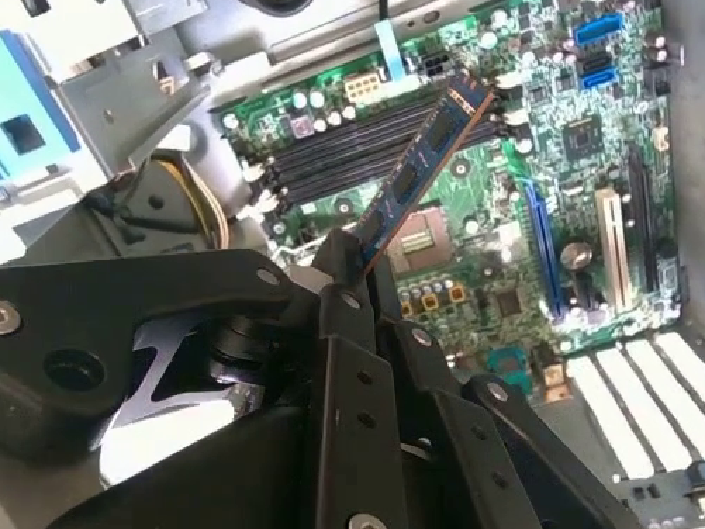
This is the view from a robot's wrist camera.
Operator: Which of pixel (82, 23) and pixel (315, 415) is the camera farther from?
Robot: pixel (82, 23)
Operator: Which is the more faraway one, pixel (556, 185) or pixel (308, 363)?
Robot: pixel (556, 185)
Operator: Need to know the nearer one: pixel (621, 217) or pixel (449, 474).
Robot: pixel (449, 474)
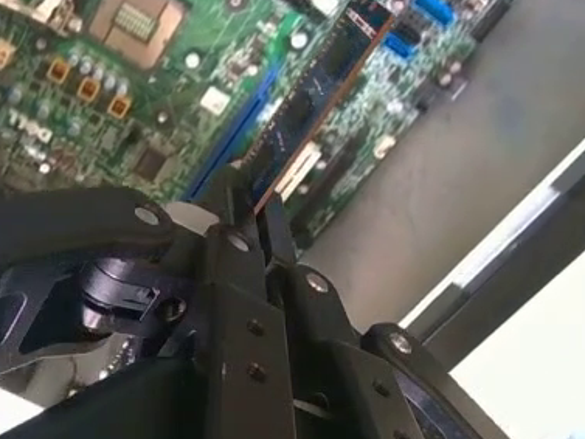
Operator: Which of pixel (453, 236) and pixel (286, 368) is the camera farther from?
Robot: pixel (453, 236)
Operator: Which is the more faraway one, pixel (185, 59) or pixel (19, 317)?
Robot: pixel (185, 59)
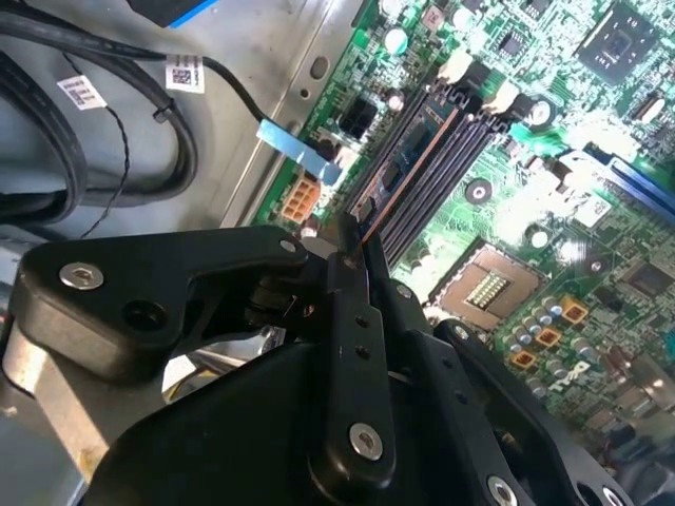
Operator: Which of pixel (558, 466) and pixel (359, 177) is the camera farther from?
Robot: pixel (359, 177)
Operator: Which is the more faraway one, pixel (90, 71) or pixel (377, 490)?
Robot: pixel (90, 71)
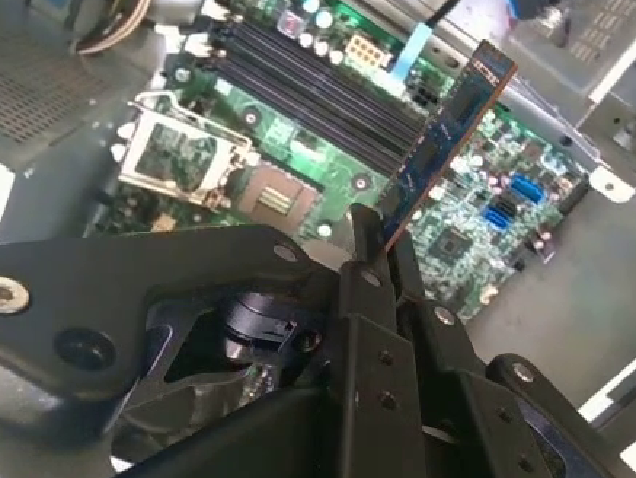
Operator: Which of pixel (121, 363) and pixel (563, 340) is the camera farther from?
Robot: pixel (563, 340)
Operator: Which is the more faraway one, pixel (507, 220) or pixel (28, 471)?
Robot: pixel (507, 220)
